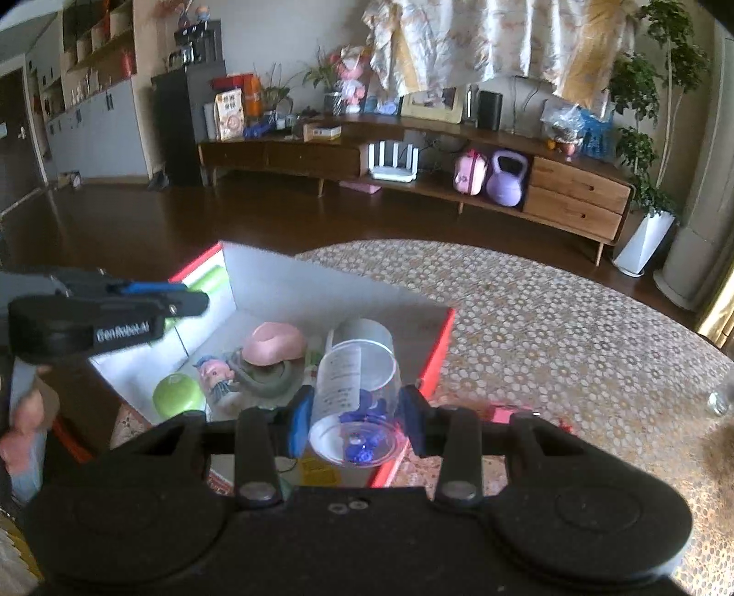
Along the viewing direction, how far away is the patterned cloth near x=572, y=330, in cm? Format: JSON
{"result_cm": 41.7}

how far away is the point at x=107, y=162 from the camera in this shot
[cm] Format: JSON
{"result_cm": 239.1}

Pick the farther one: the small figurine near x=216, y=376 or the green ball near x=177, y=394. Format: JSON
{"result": "small figurine"}

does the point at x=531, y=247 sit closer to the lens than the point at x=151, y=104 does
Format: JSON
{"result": true}

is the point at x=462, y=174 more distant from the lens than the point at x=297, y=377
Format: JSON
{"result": true}

